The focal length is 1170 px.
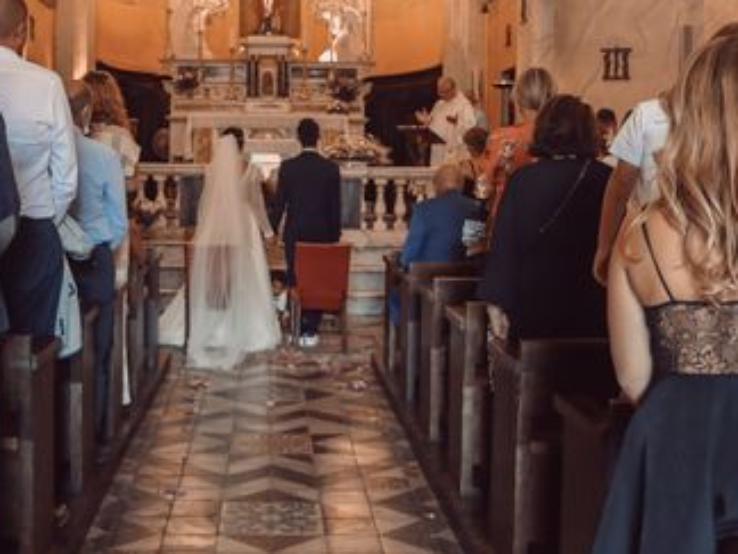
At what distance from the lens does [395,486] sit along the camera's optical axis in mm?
5385

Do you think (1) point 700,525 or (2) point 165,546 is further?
(2) point 165,546

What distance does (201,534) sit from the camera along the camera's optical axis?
464 centimetres

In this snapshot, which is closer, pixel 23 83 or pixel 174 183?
pixel 23 83

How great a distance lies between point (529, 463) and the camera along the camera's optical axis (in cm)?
401

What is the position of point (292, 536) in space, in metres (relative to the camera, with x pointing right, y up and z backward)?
(-0.30, -1.01, -4.65)

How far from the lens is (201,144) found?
1486cm

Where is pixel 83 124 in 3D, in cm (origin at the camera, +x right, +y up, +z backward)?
(-133, 71, -529)

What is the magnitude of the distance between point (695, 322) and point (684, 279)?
9 cm

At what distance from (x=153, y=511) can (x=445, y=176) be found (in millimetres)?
3368

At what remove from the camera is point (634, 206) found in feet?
9.14

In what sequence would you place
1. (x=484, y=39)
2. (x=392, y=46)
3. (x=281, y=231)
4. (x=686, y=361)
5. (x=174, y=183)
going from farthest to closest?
(x=392, y=46) > (x=484, y=39) > (x=174, y=183) > (x=281, y=231) > (x=686, y=361)

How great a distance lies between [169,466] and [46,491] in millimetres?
1363

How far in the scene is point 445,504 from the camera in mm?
5102

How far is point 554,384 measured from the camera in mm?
3874

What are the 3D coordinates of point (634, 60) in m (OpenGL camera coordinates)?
(2.43, 1.99, -10.83)

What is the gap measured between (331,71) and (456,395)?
12420mm

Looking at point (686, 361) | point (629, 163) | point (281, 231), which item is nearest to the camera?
point (686, 361)

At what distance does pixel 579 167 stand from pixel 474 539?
147 cm

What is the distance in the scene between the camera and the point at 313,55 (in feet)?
72.0

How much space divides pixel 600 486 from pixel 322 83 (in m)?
14.7

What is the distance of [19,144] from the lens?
3825mm

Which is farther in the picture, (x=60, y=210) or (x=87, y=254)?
(x=87, y=254)
